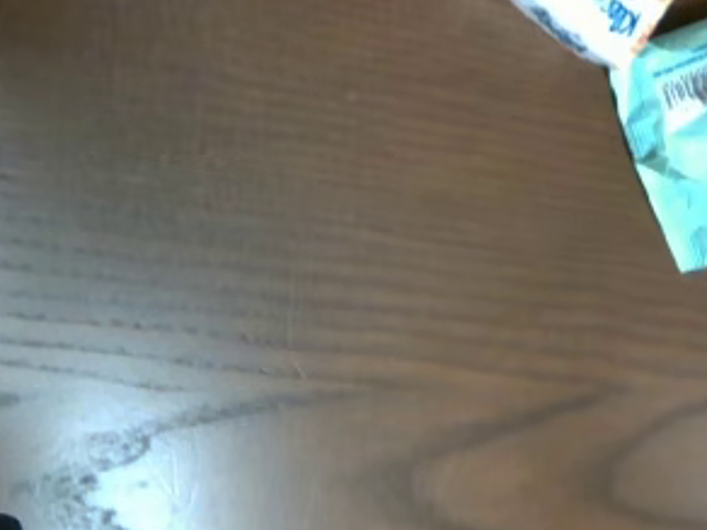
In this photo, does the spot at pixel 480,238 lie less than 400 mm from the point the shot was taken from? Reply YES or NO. YES.
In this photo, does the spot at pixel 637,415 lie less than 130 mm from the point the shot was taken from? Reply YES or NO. NO.
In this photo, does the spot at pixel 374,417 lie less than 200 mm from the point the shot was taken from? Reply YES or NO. NO.
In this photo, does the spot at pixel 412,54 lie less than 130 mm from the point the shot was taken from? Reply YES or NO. NO.
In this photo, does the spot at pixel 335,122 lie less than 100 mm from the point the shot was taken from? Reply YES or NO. NO.
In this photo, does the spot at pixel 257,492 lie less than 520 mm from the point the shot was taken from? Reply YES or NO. YES.
